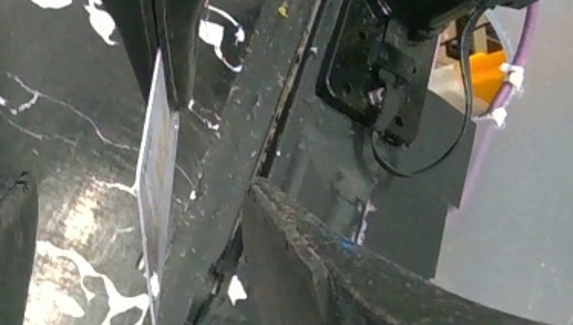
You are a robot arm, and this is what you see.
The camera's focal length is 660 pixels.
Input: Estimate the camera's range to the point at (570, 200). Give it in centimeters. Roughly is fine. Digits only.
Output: 50
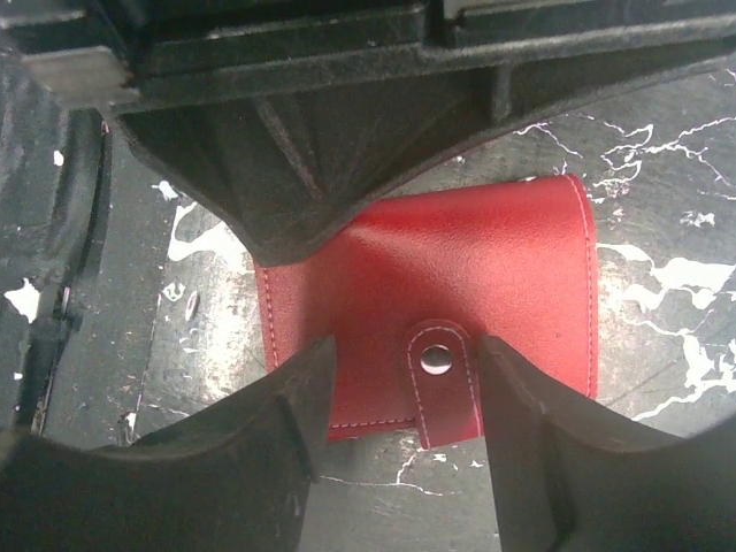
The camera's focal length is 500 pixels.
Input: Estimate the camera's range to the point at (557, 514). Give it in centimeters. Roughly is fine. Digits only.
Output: 7
